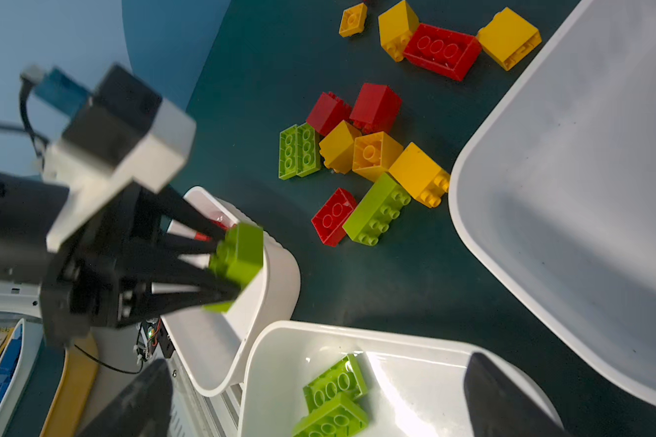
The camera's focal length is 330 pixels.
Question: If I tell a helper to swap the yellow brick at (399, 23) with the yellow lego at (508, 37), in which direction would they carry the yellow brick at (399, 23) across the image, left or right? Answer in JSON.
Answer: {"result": "right"}

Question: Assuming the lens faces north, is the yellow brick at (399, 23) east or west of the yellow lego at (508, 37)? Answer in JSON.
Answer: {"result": "west"}

